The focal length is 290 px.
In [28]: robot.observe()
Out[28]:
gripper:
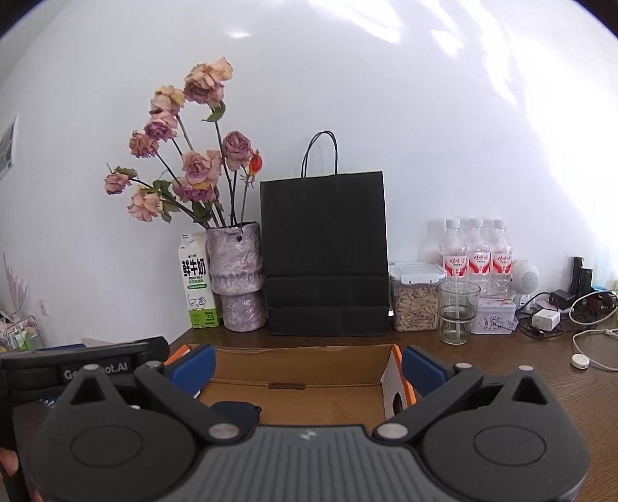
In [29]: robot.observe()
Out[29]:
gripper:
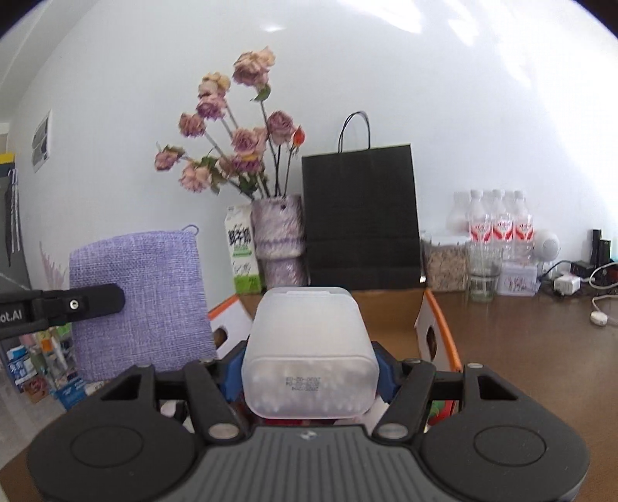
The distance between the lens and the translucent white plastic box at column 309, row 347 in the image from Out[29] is 11.0 cm.
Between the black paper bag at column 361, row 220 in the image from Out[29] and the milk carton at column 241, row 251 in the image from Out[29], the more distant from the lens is the milk carton.
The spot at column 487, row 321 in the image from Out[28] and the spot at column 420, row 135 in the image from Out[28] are 42.9 cm apart.
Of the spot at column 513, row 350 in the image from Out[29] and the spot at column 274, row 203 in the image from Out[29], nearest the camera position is the spot at column 513, row 350 in the image from Out[29].
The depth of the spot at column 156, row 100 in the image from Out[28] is 42.1 cm.
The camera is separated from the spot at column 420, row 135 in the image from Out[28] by 55.7 cm.
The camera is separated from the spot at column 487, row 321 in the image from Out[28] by 50.2 cm.
